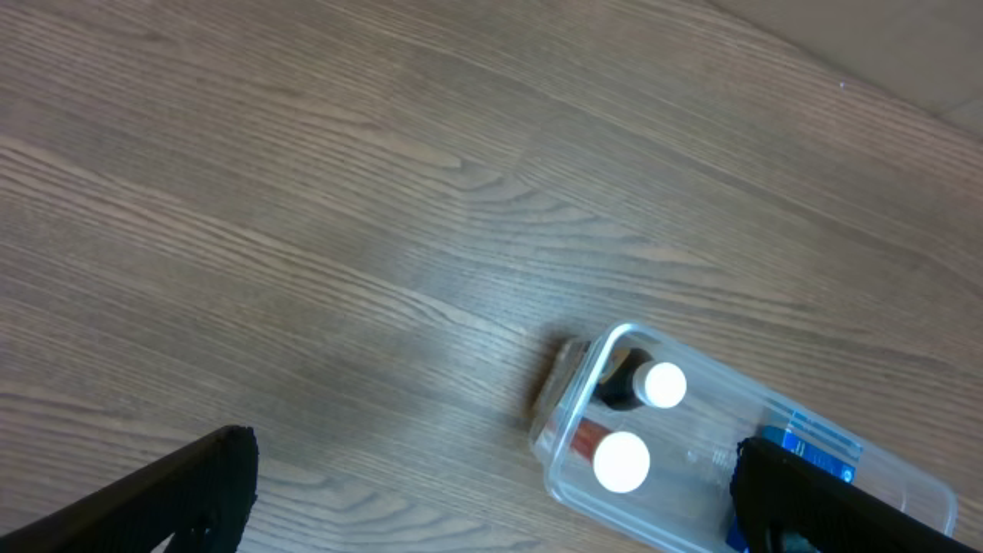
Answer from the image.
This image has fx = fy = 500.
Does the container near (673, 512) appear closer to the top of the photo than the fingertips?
No.
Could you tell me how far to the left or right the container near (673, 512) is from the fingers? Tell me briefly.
Something like 0.161 meters to the right.
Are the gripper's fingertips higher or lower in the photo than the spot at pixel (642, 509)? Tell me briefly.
The gripper's fingertips are higher in the photo.
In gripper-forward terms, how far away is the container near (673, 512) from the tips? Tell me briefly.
I'd say 0.236 meters.
